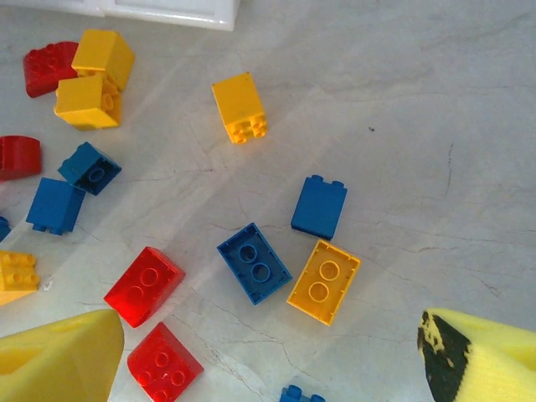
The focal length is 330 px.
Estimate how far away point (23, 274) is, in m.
0.251
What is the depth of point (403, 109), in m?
0.267
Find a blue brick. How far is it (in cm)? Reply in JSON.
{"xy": [248, 255], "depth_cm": 23.4}
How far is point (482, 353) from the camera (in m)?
0.066
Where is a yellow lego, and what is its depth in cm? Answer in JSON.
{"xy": [237, 98], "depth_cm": 24.9}
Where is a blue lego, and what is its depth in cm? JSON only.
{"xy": [321, 201], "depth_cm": 23.9}
